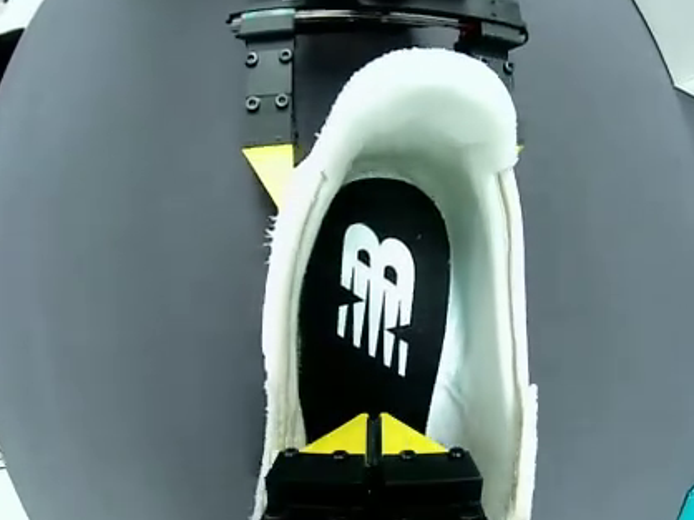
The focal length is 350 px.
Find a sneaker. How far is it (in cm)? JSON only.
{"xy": [394, 303], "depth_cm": 14.0}
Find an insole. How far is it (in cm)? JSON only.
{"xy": [379, 269], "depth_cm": 13.8}
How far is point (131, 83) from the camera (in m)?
0.165
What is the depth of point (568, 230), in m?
0.187
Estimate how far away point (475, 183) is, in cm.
10.2
